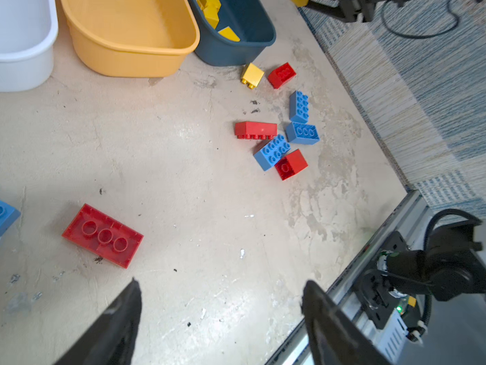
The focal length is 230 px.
Which way would you flick the blue brick @ column 276, row 147, right or left from the camera's view, to shrink its gap to the red lego @ column 95, row 231?
left
Listing them left to right as the camera sees them, which should I name first, the blue brick @ column 276, row 147 or the red lego @ column 95, row 231?
the red lego
Reading the camera's view from left to right, is the gripper reached before the yellow brick @ column 253, row 74?
yes
